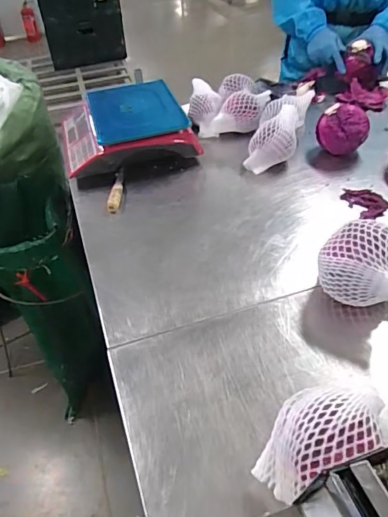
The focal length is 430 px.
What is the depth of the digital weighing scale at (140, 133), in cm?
112.9
